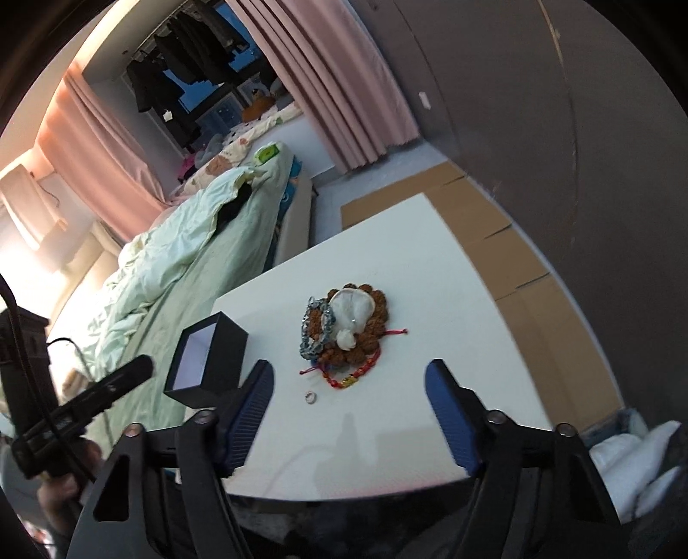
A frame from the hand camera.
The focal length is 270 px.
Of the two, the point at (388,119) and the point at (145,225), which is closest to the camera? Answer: the point at (388,119)
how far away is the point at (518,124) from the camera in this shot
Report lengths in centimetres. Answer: around 45.8 centimetres
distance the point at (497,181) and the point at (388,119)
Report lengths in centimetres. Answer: around 96.3 centimetres
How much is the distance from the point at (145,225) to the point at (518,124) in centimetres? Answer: around 257.4 centimetres
